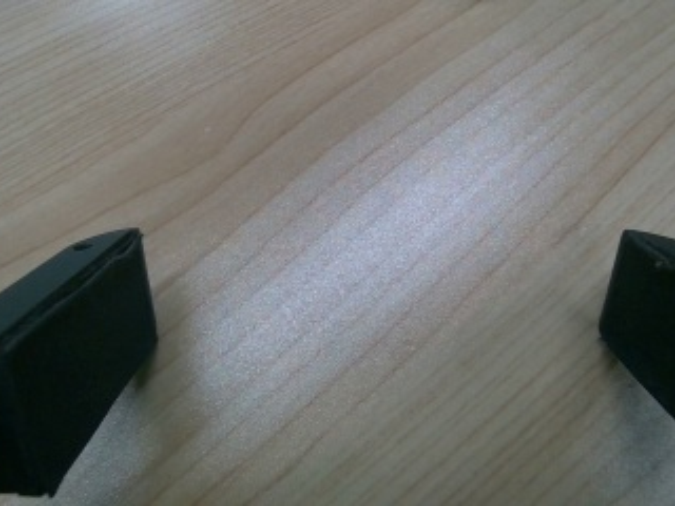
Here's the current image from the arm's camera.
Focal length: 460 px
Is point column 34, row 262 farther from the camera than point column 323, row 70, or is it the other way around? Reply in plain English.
Point column 323, row 70 is the farther one.
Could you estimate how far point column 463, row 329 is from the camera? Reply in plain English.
About 10 cm from the camera.
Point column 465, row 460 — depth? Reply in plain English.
Somewhere near 9 cm.
